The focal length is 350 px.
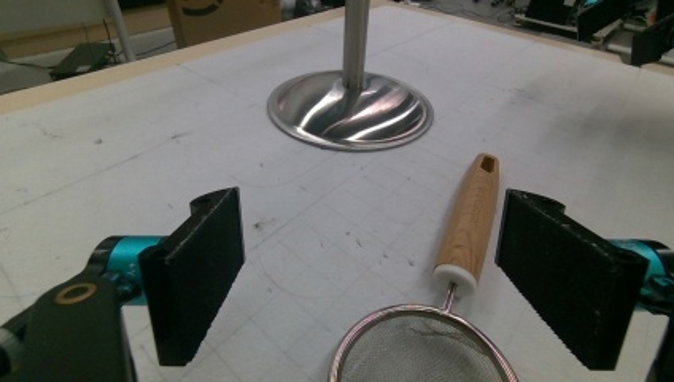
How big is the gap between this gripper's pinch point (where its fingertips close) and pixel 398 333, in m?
0.073

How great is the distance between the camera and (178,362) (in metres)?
0.070

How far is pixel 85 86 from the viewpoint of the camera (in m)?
0.322

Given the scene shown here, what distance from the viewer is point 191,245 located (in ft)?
0.242

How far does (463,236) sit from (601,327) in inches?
4.31

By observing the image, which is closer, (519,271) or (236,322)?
(519,271)

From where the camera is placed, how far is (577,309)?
0.071 m

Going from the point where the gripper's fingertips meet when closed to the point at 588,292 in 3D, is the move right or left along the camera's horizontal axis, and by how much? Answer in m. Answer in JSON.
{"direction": "right", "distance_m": 0.040}

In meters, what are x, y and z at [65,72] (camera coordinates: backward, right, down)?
(-1.630, -1.288, -0.561)

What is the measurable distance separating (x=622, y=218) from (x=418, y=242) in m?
0.139

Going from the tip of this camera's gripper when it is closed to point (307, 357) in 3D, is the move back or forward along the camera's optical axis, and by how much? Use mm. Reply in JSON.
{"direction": "forward", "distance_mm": 32}

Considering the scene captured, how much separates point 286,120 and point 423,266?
0.537 feet

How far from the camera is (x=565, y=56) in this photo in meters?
0.444

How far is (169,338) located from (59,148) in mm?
250

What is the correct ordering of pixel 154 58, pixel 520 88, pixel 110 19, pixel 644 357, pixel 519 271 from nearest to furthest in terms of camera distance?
pixel 519 271
pixel 644 357
pixel 520 88
pixel 154 58
pixel 110 19

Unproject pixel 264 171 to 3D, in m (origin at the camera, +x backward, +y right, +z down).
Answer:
(-0.238, -0.049, -0.013)

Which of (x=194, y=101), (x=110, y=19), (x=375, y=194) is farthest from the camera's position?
(x=110, y=19)

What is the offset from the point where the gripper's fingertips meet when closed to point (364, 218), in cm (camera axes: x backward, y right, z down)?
(-9.6, 0.7, 1.1)

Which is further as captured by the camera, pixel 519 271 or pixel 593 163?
pixel 593 163

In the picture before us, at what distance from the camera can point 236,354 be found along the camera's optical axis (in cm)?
14.4

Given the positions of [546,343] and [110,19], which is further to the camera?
[110,19]

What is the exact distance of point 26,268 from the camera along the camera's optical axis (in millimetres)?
170

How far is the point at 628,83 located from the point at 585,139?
0.570 ft

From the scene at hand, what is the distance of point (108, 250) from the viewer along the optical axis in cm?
7.7

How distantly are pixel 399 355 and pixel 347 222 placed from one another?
0.081 meters

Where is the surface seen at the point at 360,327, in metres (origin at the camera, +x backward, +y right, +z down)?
(-0.154, 0.011, 0.062)

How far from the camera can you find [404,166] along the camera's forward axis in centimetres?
25.0
